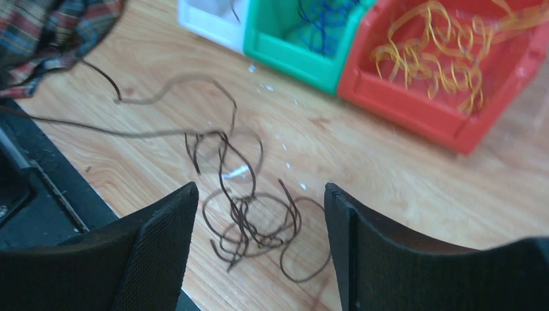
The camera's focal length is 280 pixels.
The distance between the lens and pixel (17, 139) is forty centimetres.
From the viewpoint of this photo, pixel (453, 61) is twenty-eight centimetres away.
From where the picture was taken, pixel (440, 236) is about twenty-two centimetres away.
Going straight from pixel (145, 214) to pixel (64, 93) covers forty-three centimetres.
